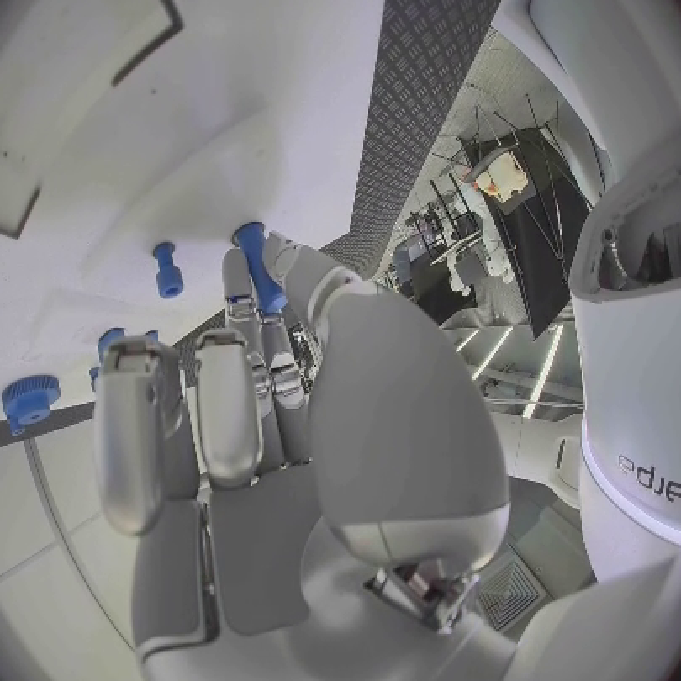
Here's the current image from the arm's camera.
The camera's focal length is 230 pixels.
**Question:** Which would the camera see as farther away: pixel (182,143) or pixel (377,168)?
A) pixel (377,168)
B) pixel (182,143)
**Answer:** A

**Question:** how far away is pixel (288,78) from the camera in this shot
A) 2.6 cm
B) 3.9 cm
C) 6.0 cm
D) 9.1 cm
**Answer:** C

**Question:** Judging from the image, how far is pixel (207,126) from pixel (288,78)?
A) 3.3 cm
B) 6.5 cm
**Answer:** A

